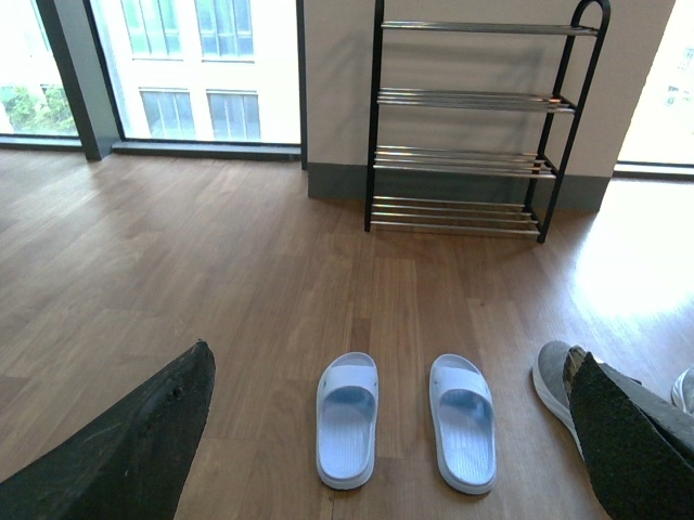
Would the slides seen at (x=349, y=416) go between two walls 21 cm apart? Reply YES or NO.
YES.
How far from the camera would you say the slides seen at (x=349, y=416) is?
671 mm.
